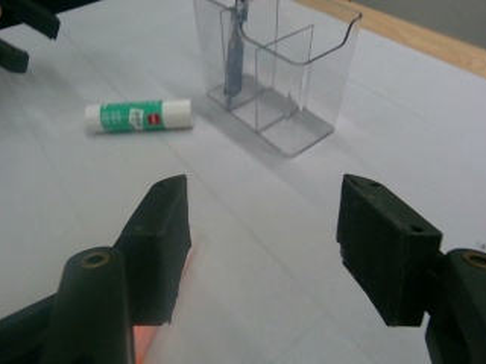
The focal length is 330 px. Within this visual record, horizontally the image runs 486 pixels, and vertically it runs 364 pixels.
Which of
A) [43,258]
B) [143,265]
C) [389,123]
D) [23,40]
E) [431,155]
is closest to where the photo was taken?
[143,265]

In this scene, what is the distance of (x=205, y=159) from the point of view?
0.279 metres

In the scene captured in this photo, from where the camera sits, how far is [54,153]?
28.9 cm

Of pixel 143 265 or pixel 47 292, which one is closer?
pixel 143 265

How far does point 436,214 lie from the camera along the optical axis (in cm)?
23.7

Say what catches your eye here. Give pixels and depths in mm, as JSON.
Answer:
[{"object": "orange marker", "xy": [144, 338], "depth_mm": 182}, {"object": "box", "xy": [278, 69], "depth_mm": 225}]

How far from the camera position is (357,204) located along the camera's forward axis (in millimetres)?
90

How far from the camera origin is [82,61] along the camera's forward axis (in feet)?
1.287

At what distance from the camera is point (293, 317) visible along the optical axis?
0.194 metres

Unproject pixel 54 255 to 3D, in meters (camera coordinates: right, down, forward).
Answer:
(-0.131, 0.051, 0.225)

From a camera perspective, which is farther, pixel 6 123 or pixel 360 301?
pixel 6 123

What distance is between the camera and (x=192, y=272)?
0.214 m

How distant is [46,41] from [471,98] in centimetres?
50.3

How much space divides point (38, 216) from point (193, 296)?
140mm

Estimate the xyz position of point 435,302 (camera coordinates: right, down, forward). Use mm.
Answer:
(40, 25, 70)

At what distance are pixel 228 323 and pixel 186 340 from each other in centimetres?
2.6

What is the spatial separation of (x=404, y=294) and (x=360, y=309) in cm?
13.5

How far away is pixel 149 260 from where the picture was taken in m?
0.071
